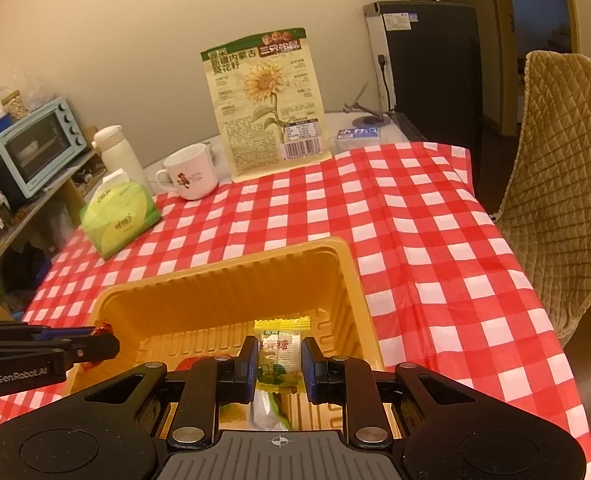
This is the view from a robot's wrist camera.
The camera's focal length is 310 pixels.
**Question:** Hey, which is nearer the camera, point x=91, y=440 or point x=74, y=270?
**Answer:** point x=91, y=440

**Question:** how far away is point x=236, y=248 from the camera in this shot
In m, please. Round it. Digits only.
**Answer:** 0.41

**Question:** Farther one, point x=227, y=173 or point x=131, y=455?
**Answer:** point x=227, y=173

